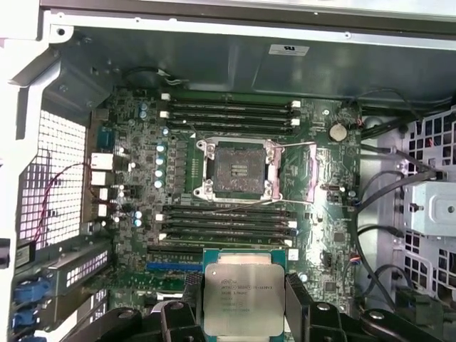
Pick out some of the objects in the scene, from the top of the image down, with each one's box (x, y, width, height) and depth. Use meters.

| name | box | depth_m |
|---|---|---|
| green computer motherboard | [92, 88, 269, 226] | 0.325 |
| black RAM slot | [169, 98, 121, 13] | 0.329 |
| black RAM slot | [171, 108, 123, 12] | 0.330 |
| black RAM slot | [167, 116, 124, 12] | 0.329 |
| black RAM slot | [167, 123, 127, 14] | 0.329 |
| black cable | [361, 144, 71, 26] | 0.319 |
| metal CPU socket | [213, 148, 53, 47] | 0.328 |
| red wire | [33, 162, 77, 80] | 0.215 |
| black cable | [357, 171, 78, 43] | 0.261 |
| black RAM slot | [167, 212, 120, 15] | 0.326 |
| black RAM slot | [162, 222, 134, 14] | 0.324 |
| black cable | [358, 224, 47, 14] | 0.337 |
| black cable | [349, 224, 46, 87] | 0.323 |
| black RAM slot | [161, 227, 133, 12] | 0.324 |
| metal CPU socket | [203, 263, 82, 73] | 0.149 |
| black cable | [360, 264, 53, 33] | 0.319 |

